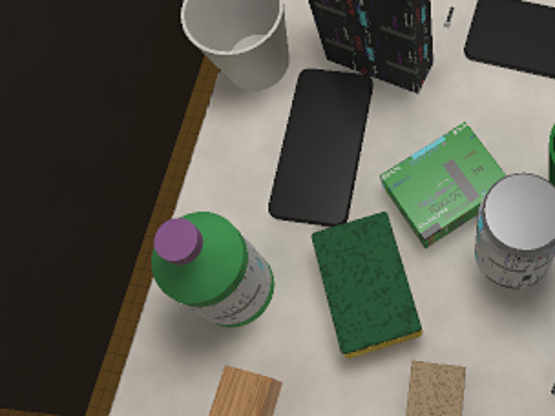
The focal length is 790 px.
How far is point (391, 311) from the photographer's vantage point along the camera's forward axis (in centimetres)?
63.7

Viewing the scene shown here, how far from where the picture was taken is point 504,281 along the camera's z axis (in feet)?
2.06

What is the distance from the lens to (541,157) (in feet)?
2.24

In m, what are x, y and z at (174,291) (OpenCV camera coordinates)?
(-0.071, 0.057, 0.592)

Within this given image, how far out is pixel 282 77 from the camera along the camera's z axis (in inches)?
29.84

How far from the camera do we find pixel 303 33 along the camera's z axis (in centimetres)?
76.9

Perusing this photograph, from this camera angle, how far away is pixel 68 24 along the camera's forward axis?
1066 millimetres

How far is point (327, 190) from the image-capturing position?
70.7cm

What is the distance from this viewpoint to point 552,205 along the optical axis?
546 millimetres

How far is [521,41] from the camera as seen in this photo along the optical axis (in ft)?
2.33

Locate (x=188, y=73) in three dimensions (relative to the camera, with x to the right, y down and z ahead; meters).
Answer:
(-0.157, -0.247, 1.460)

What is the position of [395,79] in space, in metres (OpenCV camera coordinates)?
(0.110, -0.120, 0.718)
